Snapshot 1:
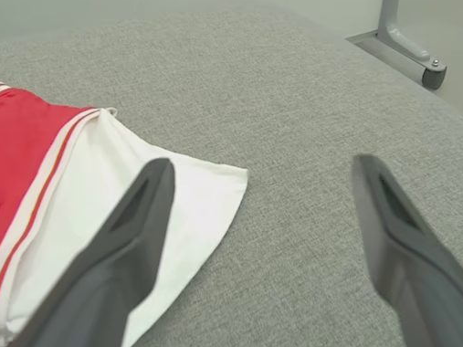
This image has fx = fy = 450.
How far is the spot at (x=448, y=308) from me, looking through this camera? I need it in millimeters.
~71 millimetres

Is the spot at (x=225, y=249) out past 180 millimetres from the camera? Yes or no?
yes

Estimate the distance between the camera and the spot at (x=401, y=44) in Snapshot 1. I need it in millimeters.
~1101 millimetres

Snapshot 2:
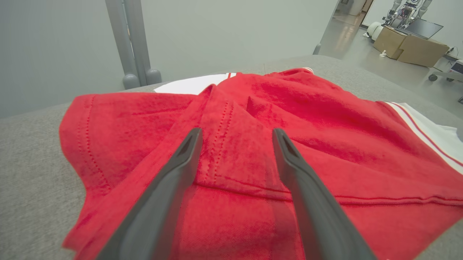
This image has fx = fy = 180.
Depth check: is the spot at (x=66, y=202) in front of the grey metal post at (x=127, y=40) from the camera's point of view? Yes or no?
yes

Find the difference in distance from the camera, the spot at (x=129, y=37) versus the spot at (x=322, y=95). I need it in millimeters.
~250 millimetres

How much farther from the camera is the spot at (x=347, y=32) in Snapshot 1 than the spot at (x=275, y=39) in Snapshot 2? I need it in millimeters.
267 millimetres

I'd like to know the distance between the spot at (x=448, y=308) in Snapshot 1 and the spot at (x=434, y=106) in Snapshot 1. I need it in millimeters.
~289 millimetres

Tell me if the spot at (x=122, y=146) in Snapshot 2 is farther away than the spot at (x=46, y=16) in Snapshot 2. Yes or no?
no

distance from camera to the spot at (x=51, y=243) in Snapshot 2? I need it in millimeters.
~93 millimetres

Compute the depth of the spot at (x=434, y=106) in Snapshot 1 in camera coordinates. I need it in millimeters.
~326 millimetres

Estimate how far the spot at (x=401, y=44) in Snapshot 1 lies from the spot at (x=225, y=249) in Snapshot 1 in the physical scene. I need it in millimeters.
~1040 millimetres

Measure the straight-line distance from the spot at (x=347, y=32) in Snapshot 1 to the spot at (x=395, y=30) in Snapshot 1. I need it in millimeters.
~145 millimetres

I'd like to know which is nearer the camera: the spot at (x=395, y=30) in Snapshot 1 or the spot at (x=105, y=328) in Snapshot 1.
the spot at (x=105, y=328) in Snapshot 1

